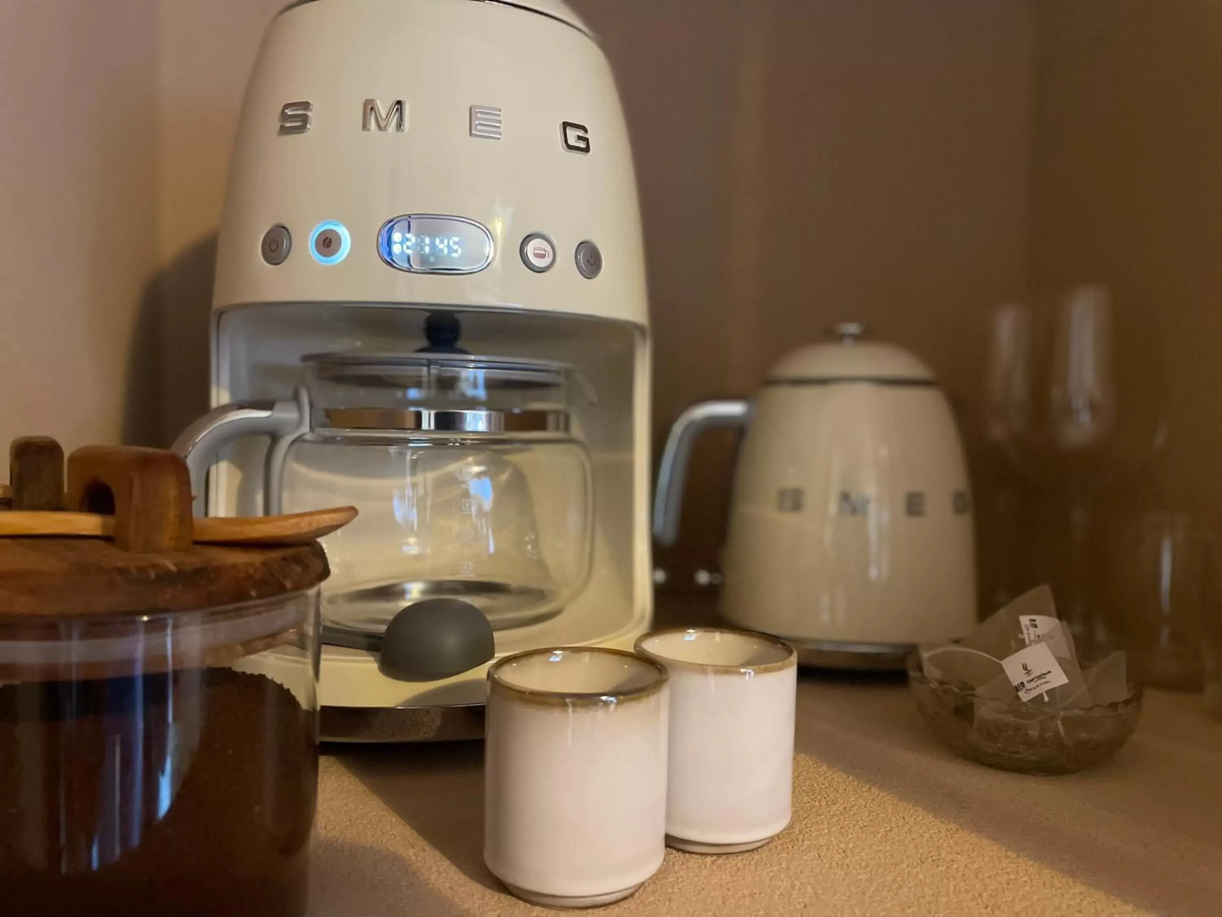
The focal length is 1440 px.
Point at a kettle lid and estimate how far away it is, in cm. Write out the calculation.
Location: (849, 361)
Opposite edges: (777, 362), (929, 368)
Span in pixels = √((929 − 777)² + (368 − 362)²) = 152 px
Actual span ≈ 9.9 cm
Distance from the camera = focal length × actual span ÷ span in pixels = 1440 × 9.9 ÷ 152 = 93.8 cm
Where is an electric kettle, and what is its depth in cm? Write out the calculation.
Location: (840, 506)
Opposite edges: (796, 352), (889, 668)
Span in pixels = √((889 − 796)² + (668 − 352)²) = 329 px
Actual span ≈ 21.2 cm
Distance from the camera = focal length × actual span ÷ span in pixels = 1440 × 21.2 ÷ 329 = 92.8 cm
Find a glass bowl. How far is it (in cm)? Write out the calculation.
Location: (1023, 726)
Opposite edges: (918, 709), (1126, 741)
Span in pixels = √((1126 − 918)² + (741 − 709)²) = 210 px
Actual span ≈ 11.3 cm
Distance from the camera = focal length × actual span ÷ span in pixels = 1440 × 11.3 ÷ 210 = 77.5 cm
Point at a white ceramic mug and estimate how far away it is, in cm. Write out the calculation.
Location: (574, 774)
Opposite edges: (570, 906), (579, 647)
Span in pixels = √((579 − 570)² + (906 − 647)²) = 259 px
Actual span ≈ 11.4 cm
Distance from the camera = focal length × actual span ÷ span in pixels = 1440 × 11.4 ÷ 259 = 63.4 cm
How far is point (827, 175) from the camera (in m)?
1.151
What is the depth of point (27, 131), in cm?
77.1
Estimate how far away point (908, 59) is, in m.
1.151
